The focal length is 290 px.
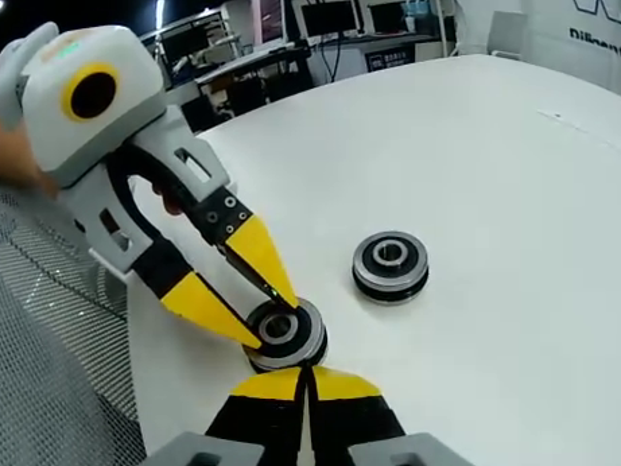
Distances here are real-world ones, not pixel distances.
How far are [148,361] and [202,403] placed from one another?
54 millimetres

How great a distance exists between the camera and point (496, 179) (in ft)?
0.699

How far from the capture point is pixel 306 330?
13.0 centimetres

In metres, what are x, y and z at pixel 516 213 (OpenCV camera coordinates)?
(0.158, -0.015, 0.177)

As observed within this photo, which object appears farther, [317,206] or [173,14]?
[173,14]

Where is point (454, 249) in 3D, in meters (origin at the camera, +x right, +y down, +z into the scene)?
(0.093, 0.011, 0.168)

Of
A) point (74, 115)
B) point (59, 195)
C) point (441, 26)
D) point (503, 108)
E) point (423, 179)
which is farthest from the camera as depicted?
point (441, 26)

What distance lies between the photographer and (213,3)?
3.458 meters

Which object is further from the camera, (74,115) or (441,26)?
(441,26)

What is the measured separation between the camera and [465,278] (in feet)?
0.491

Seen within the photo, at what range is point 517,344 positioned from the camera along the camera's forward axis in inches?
4.28

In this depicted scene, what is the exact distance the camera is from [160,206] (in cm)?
31.5

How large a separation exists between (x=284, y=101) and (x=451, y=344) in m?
0.578

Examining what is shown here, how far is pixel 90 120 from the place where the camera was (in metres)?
0.078

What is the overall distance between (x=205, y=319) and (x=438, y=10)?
2.633 metres

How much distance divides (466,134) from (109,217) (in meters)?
0.351

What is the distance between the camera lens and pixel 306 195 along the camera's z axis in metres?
0.254

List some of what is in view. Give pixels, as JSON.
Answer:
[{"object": "black rubber ring", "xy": [307, 311]}]
